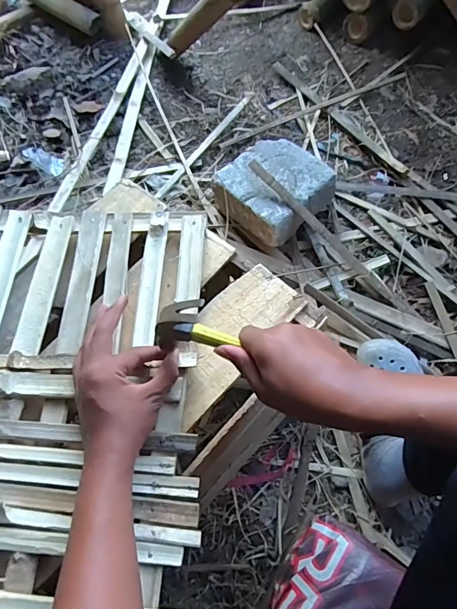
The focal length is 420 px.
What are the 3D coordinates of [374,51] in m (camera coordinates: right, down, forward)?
(0.400, -0.696, 1.151)

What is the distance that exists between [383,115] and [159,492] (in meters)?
1.04

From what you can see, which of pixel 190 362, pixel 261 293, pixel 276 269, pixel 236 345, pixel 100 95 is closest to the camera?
pixel 236 345

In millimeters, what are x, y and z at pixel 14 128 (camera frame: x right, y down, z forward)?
(-548, -449, 1085)

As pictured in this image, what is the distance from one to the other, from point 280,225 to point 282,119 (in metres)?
0.39

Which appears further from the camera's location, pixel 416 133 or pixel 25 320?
pixel 416 133

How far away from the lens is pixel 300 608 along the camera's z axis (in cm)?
49.2

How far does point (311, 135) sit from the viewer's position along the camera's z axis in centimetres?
105.0

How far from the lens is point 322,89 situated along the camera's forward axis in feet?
3.62

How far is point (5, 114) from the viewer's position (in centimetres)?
110.3

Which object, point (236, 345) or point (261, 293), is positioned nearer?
point (236, 345)

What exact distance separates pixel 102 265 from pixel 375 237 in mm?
630

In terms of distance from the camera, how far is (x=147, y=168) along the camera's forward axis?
1.03m

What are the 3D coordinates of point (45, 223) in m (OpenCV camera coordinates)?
(-0.248, -0.110, 0.575)

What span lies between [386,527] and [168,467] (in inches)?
19.73

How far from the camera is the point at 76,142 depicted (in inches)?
42.33

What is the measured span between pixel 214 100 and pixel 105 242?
0.73 meters

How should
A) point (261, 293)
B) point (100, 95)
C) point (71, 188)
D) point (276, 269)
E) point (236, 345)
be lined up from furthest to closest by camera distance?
point (100, 95) → point (71, 188) → point (276, 269) → point (261, 293) → point (236, 345)

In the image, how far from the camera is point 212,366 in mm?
499

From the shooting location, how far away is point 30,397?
49.1cm

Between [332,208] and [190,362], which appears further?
[332,208]

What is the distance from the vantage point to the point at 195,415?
0.48 metres

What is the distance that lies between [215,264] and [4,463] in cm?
32.5
